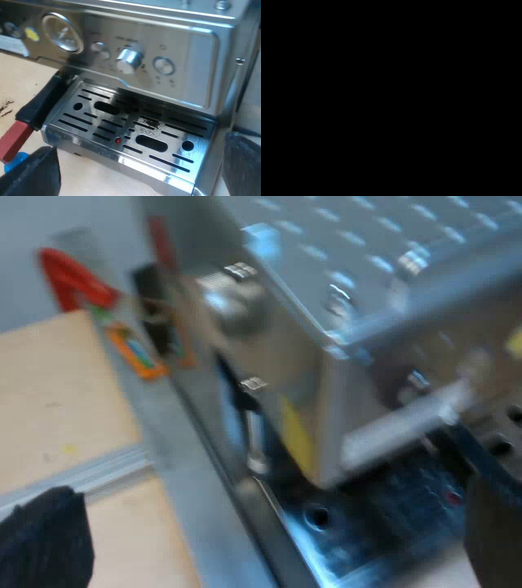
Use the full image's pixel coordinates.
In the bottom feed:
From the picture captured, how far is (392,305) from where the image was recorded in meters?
0.171

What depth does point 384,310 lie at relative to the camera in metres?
0.171

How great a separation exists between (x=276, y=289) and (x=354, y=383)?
0.150 ft

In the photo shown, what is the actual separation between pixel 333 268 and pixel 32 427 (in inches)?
18.10

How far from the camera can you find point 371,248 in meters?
0.188

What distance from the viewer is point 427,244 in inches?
7.22

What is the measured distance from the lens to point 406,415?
0.747ft

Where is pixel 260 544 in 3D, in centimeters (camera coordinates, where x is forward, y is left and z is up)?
(40.6, 0.6, -11.4)

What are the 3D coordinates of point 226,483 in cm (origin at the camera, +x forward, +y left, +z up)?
(43.8, 3.6, -7.0)

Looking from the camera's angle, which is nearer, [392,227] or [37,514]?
[37,514]

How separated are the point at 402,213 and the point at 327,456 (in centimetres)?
10.6

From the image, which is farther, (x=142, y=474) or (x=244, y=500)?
(x=142, y=474)

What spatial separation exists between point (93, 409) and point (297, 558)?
295 millimetres

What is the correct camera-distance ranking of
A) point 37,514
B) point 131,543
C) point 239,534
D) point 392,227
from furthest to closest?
point 131,543 > point 239,534 > point 392,227 > point 37,514

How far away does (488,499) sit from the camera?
109 mm

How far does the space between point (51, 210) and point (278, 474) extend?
0.526 metres

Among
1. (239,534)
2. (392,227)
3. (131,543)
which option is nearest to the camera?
(392,227)

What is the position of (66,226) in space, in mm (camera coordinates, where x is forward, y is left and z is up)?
(706, 284, 251)

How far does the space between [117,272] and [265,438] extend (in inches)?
14.36

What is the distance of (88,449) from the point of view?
52.2 cm

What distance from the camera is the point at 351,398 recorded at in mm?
194

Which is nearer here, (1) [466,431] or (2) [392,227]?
(2) [392,227]

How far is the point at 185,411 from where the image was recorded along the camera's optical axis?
0.488 m
